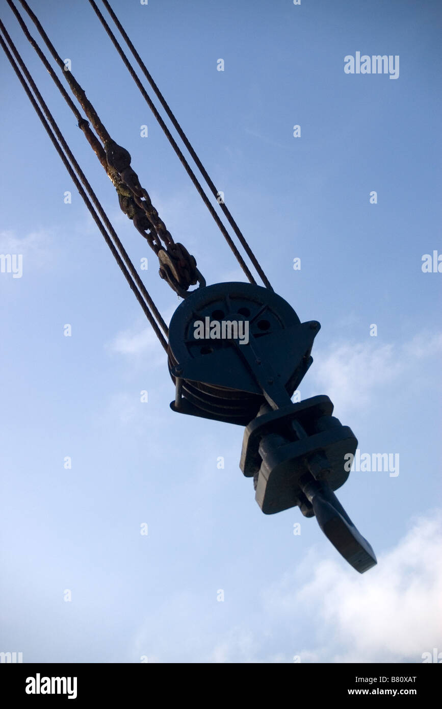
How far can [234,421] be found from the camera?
4.54m

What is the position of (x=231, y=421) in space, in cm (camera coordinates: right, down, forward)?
(7, 45, 455)

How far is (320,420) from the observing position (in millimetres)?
3961

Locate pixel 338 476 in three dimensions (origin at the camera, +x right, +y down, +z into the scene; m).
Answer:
(0.68, 0.70, 3.92)

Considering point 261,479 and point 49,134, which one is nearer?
point 261,479

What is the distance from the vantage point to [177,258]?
5562 millimetres

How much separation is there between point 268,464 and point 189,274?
7.35 feet

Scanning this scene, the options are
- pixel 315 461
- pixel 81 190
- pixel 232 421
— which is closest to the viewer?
pixel 315 461

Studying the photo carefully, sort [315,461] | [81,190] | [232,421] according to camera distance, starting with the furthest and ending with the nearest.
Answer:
[81,190], [232,421], [315,461]

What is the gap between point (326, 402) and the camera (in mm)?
3977

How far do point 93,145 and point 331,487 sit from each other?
4293mm

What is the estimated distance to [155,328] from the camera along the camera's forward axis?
5363mm

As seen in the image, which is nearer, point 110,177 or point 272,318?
point 272,318

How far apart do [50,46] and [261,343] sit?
13.9 feet

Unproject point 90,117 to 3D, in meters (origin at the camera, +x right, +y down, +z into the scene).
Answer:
(-1.27, -2.30, 6.64)

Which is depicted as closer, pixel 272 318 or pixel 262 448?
pixel 262 448

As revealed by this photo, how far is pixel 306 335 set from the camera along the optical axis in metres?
4.50

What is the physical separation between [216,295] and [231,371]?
2.28 ft

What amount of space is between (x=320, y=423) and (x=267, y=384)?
1.49 ft

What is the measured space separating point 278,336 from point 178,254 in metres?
1.51

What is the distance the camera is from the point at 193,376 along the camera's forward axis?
430cm

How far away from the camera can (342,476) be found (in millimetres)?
3936

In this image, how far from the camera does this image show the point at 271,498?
12.6 ft
